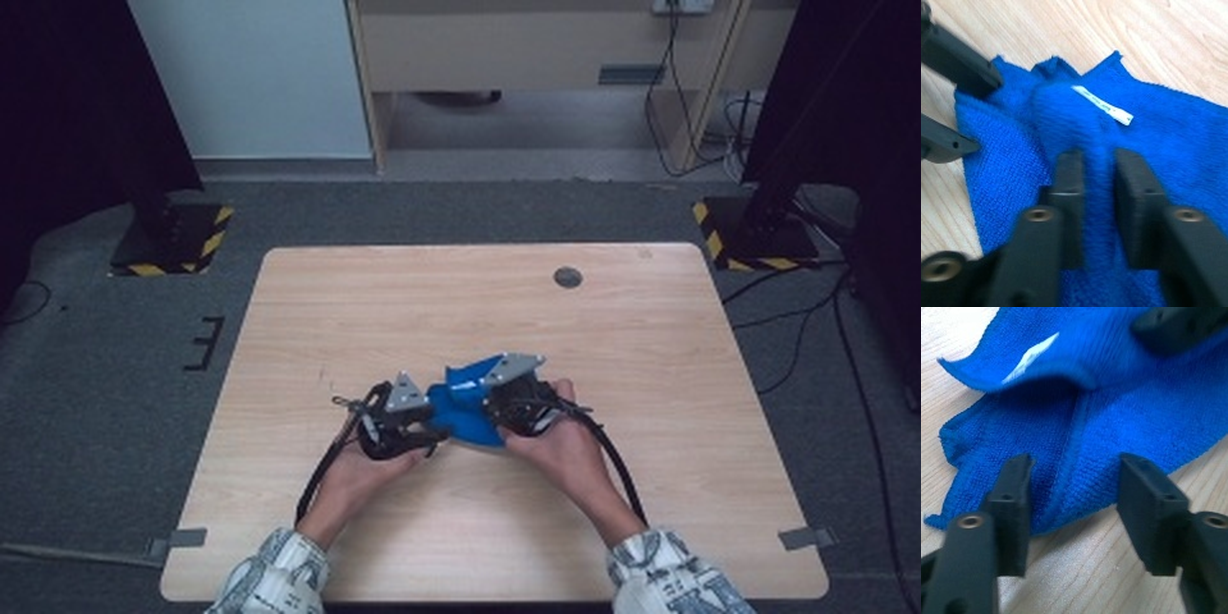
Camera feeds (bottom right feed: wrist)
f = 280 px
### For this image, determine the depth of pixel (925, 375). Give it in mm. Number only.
156

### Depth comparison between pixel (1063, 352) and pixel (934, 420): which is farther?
pixel (934, 420)

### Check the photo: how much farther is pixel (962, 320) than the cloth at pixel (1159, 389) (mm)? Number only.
52

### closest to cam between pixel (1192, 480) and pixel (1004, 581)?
pixel (1004, 581)

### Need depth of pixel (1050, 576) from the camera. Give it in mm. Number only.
109

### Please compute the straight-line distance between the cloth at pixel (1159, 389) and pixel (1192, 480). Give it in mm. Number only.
46

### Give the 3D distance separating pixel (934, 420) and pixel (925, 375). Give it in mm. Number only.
36

